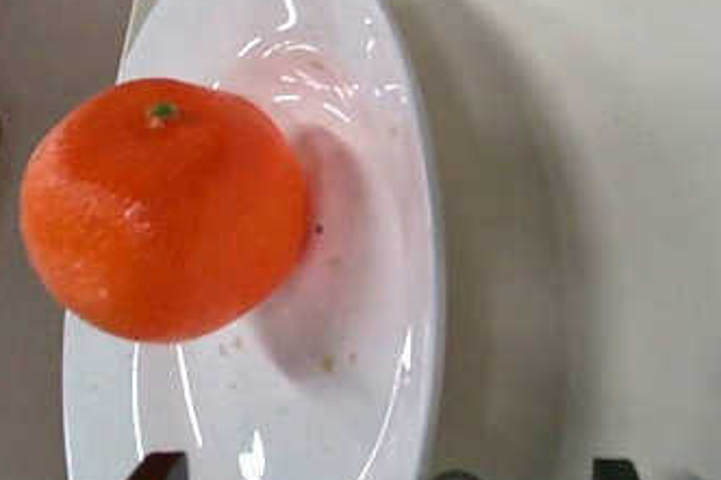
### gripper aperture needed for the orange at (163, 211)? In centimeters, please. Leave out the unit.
7.1

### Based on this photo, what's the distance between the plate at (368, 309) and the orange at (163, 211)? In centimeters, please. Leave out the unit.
5.7

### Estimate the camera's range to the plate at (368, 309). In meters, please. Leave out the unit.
0.219

